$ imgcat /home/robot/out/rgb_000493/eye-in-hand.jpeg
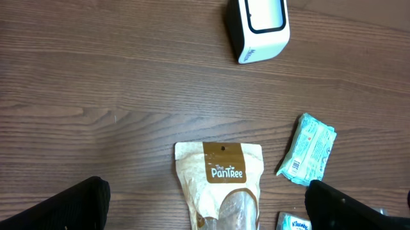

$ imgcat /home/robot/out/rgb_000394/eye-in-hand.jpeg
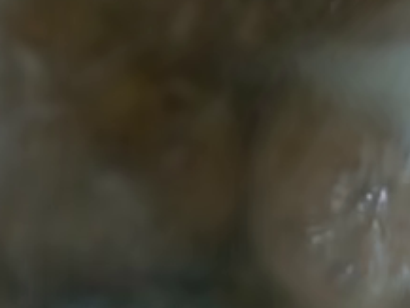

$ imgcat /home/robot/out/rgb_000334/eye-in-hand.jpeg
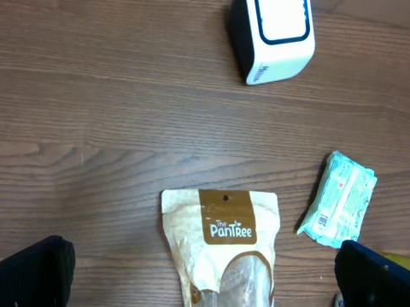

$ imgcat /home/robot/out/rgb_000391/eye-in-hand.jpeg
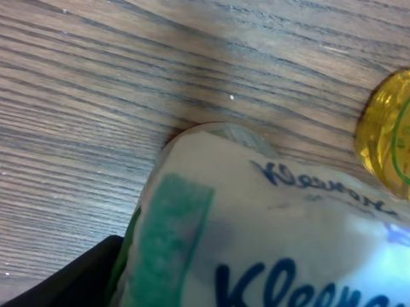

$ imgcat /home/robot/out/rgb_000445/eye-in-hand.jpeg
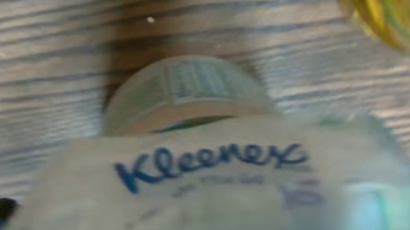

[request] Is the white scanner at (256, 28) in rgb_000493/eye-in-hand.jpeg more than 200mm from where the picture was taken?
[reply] Yes
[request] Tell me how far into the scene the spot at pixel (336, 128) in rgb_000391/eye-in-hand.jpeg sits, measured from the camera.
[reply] Close to 141mm.
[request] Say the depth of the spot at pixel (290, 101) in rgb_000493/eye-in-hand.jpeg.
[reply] Somewhere near 402mm.
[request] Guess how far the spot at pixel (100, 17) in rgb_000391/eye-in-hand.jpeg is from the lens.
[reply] The spot at pixel (100, 17) in rgb_000391/eye-in-hand.jpeg sits about 125mm away.
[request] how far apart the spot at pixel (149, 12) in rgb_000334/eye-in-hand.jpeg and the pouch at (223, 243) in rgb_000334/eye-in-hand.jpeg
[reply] Roughly 316mm.
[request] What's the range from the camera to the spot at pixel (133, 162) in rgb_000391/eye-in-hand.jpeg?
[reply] About 147mm from the camera.
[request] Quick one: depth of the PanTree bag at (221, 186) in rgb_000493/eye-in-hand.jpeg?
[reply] About 306mm.
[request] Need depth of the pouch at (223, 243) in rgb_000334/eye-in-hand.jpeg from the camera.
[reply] The camera is 306mm from the pouch at (223, 243) in rgb_000334/eye-in-hand.jpeg.
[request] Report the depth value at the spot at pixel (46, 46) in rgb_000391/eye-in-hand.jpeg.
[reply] Close to 129mm.
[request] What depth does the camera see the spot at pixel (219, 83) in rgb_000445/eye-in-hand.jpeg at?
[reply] I'd estimate 129mm.
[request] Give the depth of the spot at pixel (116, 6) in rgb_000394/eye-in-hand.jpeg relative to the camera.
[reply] Maybe 103mm.
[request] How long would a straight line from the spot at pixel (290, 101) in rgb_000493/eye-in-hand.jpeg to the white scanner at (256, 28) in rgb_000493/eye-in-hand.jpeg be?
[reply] Around 156mm.
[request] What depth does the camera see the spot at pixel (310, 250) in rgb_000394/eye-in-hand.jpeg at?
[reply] Its depth is about 93mm.
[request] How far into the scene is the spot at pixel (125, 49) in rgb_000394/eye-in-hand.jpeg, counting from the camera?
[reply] The depth is 103mm.
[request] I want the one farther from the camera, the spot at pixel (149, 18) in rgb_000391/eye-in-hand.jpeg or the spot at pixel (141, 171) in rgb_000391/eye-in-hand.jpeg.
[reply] the spot at pixel (141, 171) in rgb_000391/eye-in-hand.jpeg
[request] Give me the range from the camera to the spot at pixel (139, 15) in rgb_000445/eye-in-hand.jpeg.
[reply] Looks like 140mm.
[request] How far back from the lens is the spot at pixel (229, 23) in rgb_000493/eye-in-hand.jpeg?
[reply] Roughly 381mm.
